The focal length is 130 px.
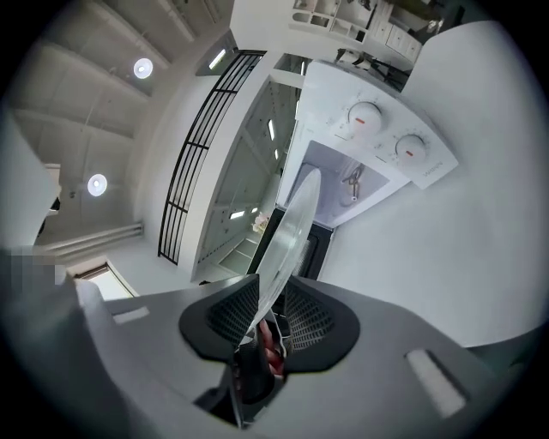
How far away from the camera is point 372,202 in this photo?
0.254 m

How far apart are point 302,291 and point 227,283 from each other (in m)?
0.054

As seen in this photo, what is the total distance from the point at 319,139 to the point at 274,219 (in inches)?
12.20

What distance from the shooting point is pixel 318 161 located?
0.528m

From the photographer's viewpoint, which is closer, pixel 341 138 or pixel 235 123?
pixel 341 138

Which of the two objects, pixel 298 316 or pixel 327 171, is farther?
pixel 327 171

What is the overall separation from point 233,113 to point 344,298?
3.233m

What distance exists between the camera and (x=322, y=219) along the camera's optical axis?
0.461 metres

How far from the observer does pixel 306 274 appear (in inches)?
17.63

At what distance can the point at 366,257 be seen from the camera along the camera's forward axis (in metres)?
0.257

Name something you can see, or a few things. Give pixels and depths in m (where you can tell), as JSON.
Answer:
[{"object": "coupler", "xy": [352, 182], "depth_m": 0.372}, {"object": "plate", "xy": [287, 249]}]

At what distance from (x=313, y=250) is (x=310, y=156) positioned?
39.0 cm

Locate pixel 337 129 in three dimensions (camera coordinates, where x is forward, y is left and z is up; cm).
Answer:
(13.0, -7.4, 10.8)

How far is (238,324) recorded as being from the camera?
0.077 m

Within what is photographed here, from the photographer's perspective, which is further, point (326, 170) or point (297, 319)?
point (326, 170)

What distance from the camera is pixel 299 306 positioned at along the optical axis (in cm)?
8.3

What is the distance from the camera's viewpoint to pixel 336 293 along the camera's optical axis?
7.2cm

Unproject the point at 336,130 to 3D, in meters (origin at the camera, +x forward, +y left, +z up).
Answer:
(0.133, -0.074, 0.107)
